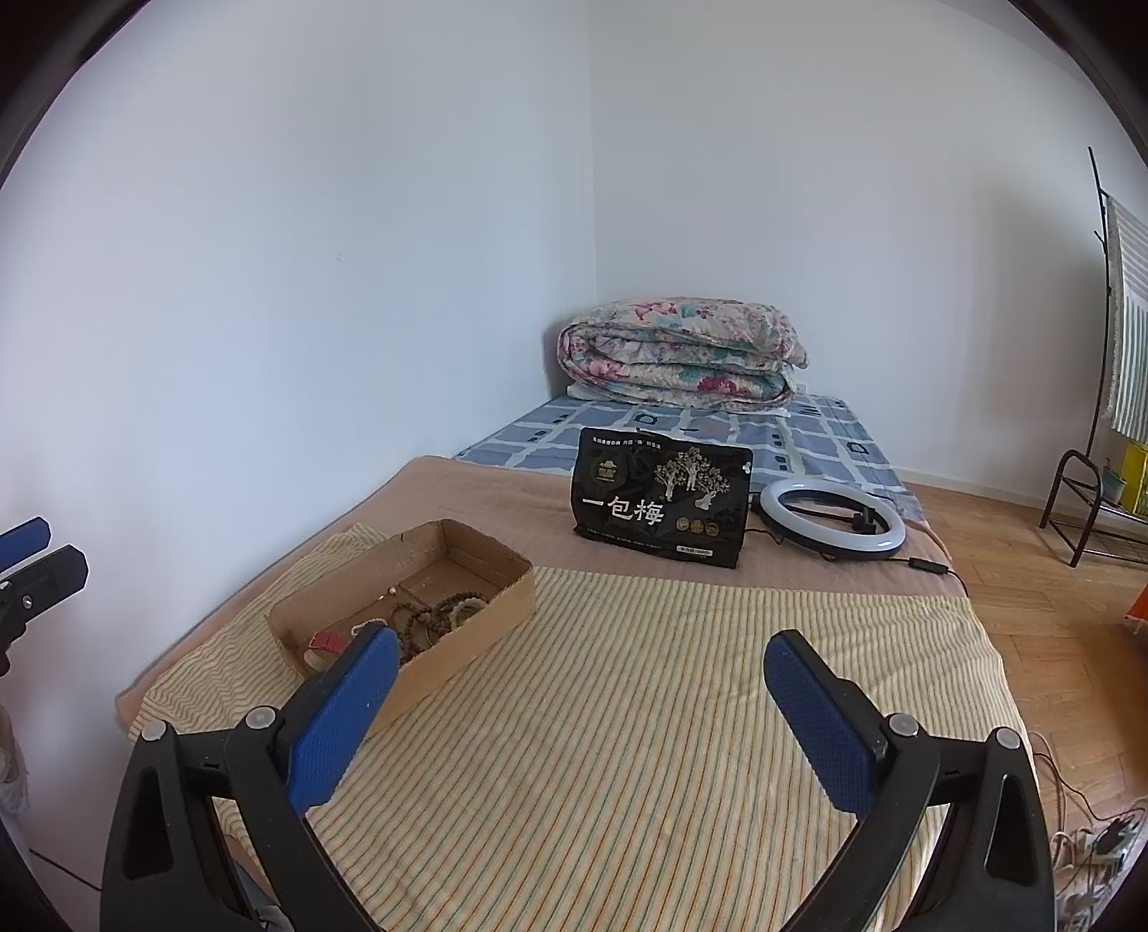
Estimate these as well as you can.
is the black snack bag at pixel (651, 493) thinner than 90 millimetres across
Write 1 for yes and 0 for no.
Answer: 0
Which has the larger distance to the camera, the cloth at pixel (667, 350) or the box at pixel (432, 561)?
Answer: The cloth.
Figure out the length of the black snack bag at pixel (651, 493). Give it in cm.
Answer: 23 centimetres.
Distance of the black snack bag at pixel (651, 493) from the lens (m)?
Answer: 0.57 metres.
